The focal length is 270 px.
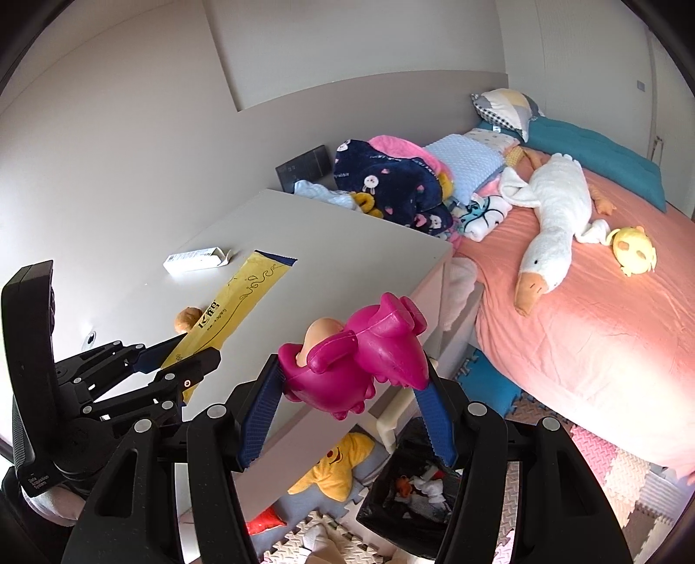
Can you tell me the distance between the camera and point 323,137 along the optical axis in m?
0.67

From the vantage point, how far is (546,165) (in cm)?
73.8

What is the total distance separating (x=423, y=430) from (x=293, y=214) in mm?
650

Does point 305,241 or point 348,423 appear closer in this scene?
point 348,423

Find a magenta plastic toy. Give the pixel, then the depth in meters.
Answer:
(361, 356), 0.099 meters

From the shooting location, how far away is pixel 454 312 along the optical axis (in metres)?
0.61

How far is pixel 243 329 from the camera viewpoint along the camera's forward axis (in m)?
0.32

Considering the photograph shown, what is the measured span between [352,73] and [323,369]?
876mm

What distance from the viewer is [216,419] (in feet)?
0.23

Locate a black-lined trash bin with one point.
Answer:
(413, 490)

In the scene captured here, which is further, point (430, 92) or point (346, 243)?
point (430, 92)

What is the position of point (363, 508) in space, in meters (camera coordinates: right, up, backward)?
(0.041, -0.557, -0.516)

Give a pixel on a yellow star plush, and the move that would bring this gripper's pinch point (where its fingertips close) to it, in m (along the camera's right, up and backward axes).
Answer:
[335, 467], offset (-0.041, -0.533, -0.603)

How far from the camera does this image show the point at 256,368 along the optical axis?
27.3 centimetres

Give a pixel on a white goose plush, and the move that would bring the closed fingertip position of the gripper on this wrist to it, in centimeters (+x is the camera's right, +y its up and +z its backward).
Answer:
(547,234), offset (55.4, 19.4, -44.4)

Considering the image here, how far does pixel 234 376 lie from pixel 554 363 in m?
0.82

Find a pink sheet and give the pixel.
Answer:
(587,313)

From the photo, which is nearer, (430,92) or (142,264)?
(142,264)

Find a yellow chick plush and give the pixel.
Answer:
(634, 250)

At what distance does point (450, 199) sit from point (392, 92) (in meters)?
0.47

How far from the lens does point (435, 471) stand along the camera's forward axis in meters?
0.68

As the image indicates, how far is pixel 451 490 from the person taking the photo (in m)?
0.63

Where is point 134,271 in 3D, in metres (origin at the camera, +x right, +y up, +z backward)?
(-0.477, 0.045, -0.456)
